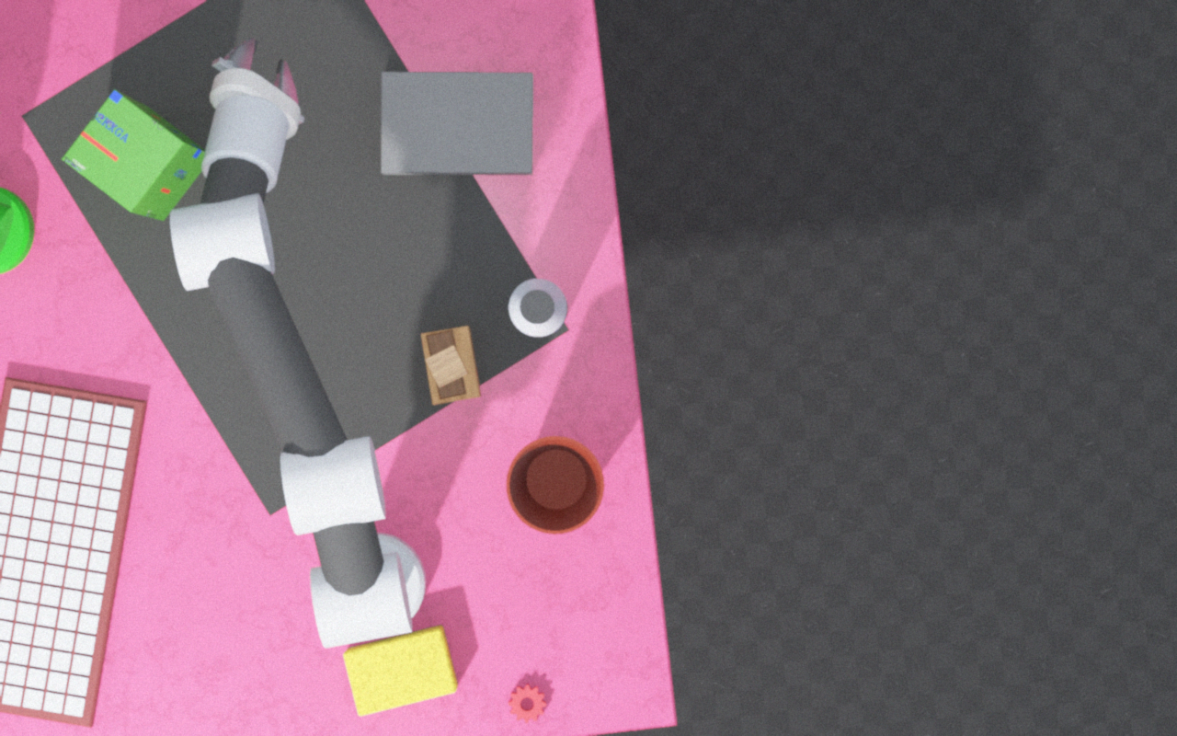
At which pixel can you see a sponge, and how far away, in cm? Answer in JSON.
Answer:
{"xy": [401, 670], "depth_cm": 272.0}

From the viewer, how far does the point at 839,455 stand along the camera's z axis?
11.087 feet

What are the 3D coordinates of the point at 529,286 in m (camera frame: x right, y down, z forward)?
(-0.052, -0.071, 2.633)

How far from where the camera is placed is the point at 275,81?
8.763ft

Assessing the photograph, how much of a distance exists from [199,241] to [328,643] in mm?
355

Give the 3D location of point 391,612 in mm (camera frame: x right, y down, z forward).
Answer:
(-166, 205, 2541)

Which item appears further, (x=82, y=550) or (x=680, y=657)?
(x=680, y=657)

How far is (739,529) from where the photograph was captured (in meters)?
3.38

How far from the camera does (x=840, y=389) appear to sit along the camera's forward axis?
3.38 meters

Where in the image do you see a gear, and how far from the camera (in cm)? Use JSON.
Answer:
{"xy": [520, 709], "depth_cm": 274.6}

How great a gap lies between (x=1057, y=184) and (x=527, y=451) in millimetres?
958

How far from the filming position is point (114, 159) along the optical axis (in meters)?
2.56

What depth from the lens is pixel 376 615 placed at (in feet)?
8.34

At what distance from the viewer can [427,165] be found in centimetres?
271.6

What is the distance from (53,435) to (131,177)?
12.05 inches

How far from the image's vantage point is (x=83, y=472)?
2.74 m

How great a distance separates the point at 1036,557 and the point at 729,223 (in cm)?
50.8

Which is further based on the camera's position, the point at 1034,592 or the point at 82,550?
the point at 1034,592
